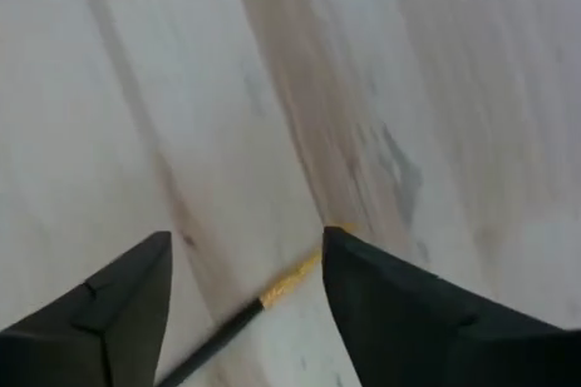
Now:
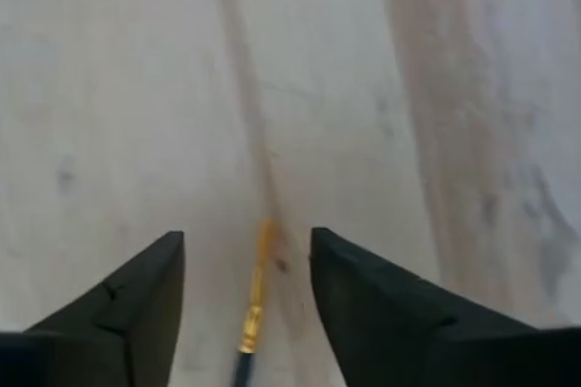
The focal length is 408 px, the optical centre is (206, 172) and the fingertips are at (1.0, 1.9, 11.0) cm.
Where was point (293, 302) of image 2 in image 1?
[200, 267]
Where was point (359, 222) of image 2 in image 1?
[249, 193]
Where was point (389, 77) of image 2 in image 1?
[251, 53]
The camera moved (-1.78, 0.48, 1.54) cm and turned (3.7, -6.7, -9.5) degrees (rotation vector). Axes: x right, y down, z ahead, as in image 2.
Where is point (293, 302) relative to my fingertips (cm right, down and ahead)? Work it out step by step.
Same point in image 1: (200, 267)
Lens distortion: small
With the camera's turn undone = (200, 267) rotated by (-3.7, 6.7, 9.5) degrees = (230, 297)
Disparity in x = 230 - 293 = -63 px
Pixels from centre = 230 - 206 = 24 px
Depth = (focal length × move right - pixels from centre × move ahead) / disparity = (408 × (-1.78) - 24 × 1.54) / (-63) = (-726.24 - 36.96) / (-63) = -763.2 / (-63) = 12.1 cm
Right of the camera = (x - centre x) × depth / focal length = (293 - 206) × 12.1 / 408 = 2.6 cm
Down from the camera = (y - centre y) × depth / focal length = (302 - 172) × 12.1 / 408 = 3.9 cm
From the fingertips = (right, down, depth) - fingertips = (2.6, 3.9, 12.1) - (1.0, 1.9, 11.0) = (1.6, 2.0, 1.1) cm
Between the fingers? no
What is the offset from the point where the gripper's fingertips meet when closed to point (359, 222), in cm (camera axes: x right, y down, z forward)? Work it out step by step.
Same point in image 1: (249, 193)
Lens distortion: small
With the camera's turn undone = (249, 193) rotated by (-3.7, 6.7, 9.5) degrees = (292, 231)
Disparity in x = 292 - 359 = -67 px
Pixels from centre = 292 - 206 = 86 px
Depth = (focal length × move right - pixels from centre × move ahead) / disparity = (408 × (-1.78) - 86 × 1.54) / (-67) = (-726.24 - 132.44) / (-67) = -858.68 / (-67) = 12.8 cm
Right of the camera = (x - centre x) × depth / focal length = (359 - 206) × 12.8 / 408 = 4.8 cm
Down from the camera = (y - centre y) × depth / focal length = (222 - 172) × 12.8 / 408 = 1.6 cm
From the fingertips = (right, down, depth) - fingertips = (4.8, 1.6, 12.8) - (1.0, 1.9, 11.0) = (3.8, -0.3, 1.8) cm
Between the fingers? no
